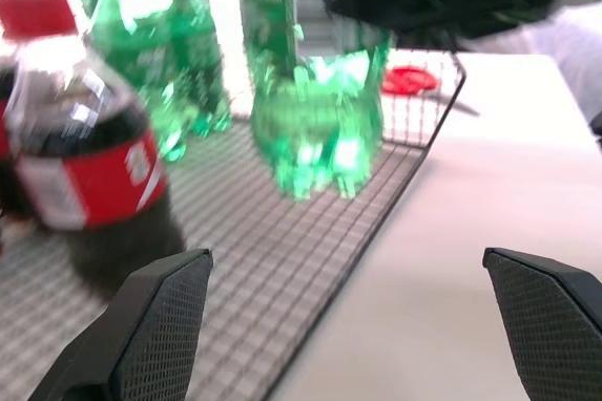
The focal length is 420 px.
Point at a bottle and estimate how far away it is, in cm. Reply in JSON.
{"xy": [89, 167], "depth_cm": 17.3}
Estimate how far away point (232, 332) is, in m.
0.21
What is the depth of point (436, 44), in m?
0.15
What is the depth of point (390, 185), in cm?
32.5
